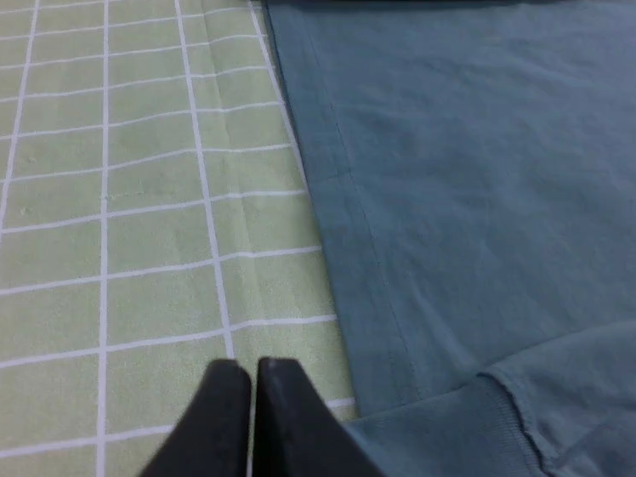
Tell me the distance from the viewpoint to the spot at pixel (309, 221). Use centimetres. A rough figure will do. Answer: 34 cm
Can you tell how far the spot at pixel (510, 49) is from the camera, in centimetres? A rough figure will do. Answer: 43 cm
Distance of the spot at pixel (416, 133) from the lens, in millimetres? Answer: 380 mm
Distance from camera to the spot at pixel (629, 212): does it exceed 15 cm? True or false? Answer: true
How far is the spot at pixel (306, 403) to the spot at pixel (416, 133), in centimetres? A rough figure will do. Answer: 29 cm
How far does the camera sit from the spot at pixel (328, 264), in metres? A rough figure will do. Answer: 0.32 m
